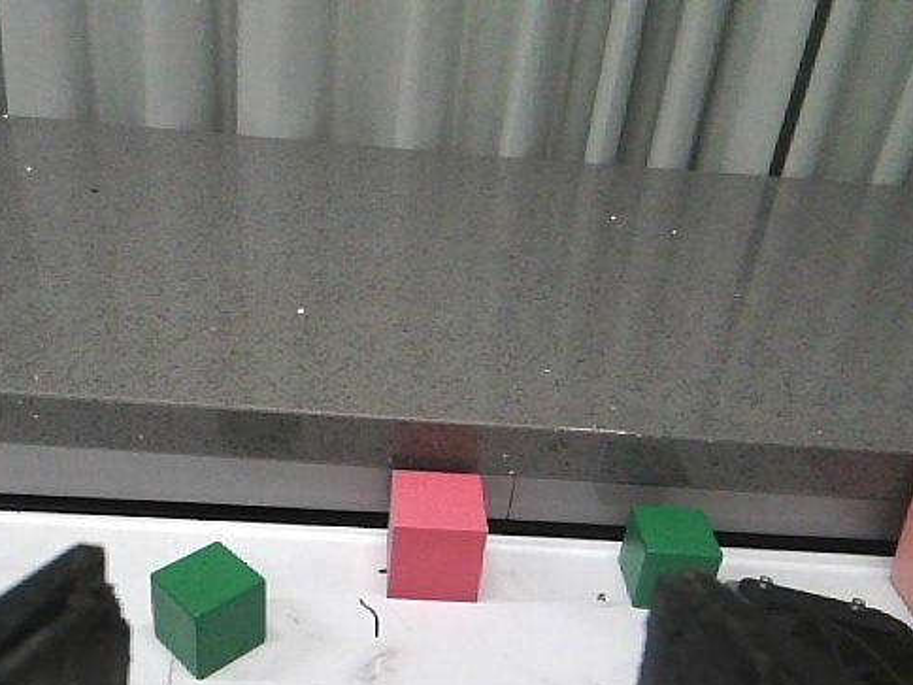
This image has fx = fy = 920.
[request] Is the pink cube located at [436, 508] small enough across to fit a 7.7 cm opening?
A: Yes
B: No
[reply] A: Yes
